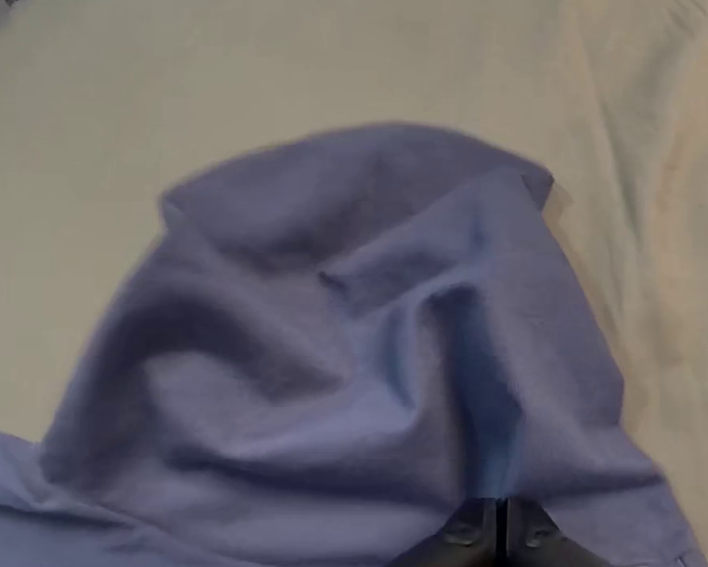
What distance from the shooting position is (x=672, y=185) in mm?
157

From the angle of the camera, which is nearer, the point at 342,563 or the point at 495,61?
the point at 342,563

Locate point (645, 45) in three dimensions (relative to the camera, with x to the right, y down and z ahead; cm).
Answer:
(15.7, -14.4, 20.4)

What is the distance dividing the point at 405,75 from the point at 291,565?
0.736 feet

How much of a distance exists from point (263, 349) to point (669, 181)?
0.175m

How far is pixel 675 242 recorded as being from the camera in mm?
146

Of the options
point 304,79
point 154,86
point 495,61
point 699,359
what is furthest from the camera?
point 154,86

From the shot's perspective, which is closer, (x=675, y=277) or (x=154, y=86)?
(x=675, y=277)

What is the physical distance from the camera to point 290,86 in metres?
0.246

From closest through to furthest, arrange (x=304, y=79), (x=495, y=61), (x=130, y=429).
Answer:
(x=130, y=429) < (x=495, y=61) < (x=304, y=79)

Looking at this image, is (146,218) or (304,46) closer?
(146,218)

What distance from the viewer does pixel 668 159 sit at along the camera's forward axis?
164mm

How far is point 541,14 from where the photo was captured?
9.25 inches

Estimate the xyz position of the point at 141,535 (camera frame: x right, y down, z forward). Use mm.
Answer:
(-87, 89, 148)

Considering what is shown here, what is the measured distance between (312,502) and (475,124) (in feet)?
0.554

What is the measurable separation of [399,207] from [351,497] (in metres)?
0.101

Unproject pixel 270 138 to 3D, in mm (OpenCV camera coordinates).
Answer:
(-45, -72, 227)

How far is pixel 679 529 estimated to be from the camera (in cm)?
9.8

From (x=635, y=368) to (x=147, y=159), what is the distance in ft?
0.872

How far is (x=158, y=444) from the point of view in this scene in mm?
152

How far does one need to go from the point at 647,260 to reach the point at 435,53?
161mm

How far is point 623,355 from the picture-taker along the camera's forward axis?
0.438 ft

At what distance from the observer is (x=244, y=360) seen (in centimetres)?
15.3
